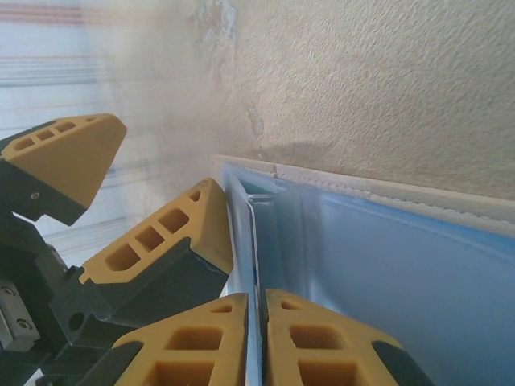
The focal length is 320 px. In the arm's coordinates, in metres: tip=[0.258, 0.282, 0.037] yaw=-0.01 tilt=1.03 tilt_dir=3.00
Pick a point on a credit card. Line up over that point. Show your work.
Credit card: pixel (255, 241)
Where the gripper would land: (321, 279)
Offset right in the picture ≈ -0.022 m
Offset up in the picture ≈ 0.008 m
Picture right, in the arm's axes = (cos(yaw), sin(yaw)) = (cos(-0.01), sin(-0.01)) = (1.000, -0.010)
Picture up, in the arm's axes = (-sin(yaw), cos(yaw)) = (0.010, 1.000)
Move = offset right × picture right + offset up × picture up = -0.022 × (1.000, -0.010) + 0.008 × (0.010, 1.000) = (-0.022, 0.008) m
Goal = tip + move = (0.258, 0.282) + (-0.022, 0.008) = (0.236, 0.290) m
Distance to move = √((-0.022)² + 0.008²) = 0.023 m
Already lined up (within 0.02 m)? 0.023 ≥ 0.02, so no
